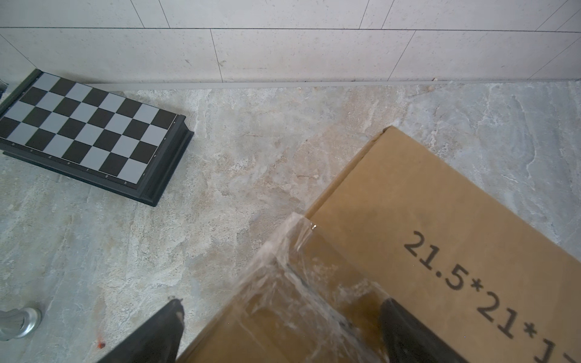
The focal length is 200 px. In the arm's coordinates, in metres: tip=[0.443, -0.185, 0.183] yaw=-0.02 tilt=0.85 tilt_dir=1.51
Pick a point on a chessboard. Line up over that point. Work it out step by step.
Chessboard: pixel (84, 132)
Spot straight below the gripper: (272, 292)
Gap right in the image ~ -0.262 m
Gap up in the image ~ 0.193 m
Image right, in the arm's axes = (cos(yaw), sin(yaw)) = (cos(-0.02), sin(-0.02)) = (1.000, -0.020)
Image up, in the arm's axes = (-sin(yaw), cos(yaw)) = (0.020, 1.000)
Move = gap right * image right + gap up * image up = -0.262 * (1.000, -0.020) + 0.193 * (0.020, 1.000) = (-0.258, 0.198) m
Target = tip + move = (0.443, -0.185) + (-0.258, 0.198) = (0.185, 0.013) m
Distance to move = sqrt((-0.258)**2 + 0.198**2) = 0.325 m
Lined up before moving (within 0.02 m)? 0.325 >= 0.02, so no
